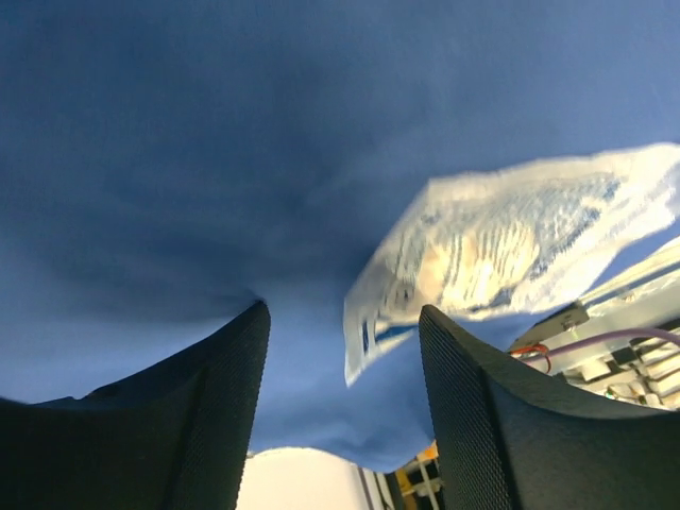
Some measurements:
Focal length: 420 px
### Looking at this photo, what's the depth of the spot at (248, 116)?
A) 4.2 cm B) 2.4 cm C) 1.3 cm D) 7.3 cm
D

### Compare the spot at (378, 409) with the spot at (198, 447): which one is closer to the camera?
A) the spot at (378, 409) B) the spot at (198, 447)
B

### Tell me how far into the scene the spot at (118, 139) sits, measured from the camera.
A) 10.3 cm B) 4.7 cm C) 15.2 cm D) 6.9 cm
D

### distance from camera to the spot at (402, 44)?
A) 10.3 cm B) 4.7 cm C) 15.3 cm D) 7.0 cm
D

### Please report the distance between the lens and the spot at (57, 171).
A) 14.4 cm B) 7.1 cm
B

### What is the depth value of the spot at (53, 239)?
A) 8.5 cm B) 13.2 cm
A

